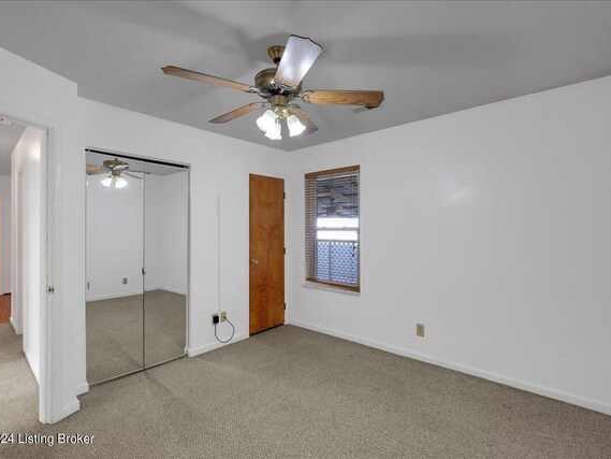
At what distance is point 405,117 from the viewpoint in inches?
121

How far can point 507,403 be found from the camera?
2342mm

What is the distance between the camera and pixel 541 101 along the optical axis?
244cm

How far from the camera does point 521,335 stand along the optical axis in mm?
2549

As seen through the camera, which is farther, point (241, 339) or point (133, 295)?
point (241, 339)

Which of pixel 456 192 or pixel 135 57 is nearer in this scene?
pixel 135 57

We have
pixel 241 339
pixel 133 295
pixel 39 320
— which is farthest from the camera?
pixel 241 339

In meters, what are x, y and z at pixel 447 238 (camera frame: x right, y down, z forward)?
(1.37, 0.08, 2.98)

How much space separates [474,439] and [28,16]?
138 inches

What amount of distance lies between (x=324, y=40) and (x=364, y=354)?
2.91 meters

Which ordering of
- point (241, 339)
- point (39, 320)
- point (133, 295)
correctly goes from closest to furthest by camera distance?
point (39, 320), point (133, 295), point (241, 339)

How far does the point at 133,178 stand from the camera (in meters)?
3.10

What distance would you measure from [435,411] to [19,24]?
352 cm

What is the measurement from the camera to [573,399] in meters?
2.30

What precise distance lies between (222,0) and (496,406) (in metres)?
3.15

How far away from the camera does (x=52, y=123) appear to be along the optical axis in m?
2.25

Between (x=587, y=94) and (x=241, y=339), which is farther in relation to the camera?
(x=241, y=339)

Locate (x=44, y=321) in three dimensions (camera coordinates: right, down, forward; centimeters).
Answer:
(-185, 66, 232)

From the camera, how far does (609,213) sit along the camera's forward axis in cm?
217

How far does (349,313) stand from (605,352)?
2275mm

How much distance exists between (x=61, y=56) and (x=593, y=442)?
4.14 meters

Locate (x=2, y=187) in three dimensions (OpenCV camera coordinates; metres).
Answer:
(-6.01, -0.83, 6.52)

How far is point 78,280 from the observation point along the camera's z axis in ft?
8.43
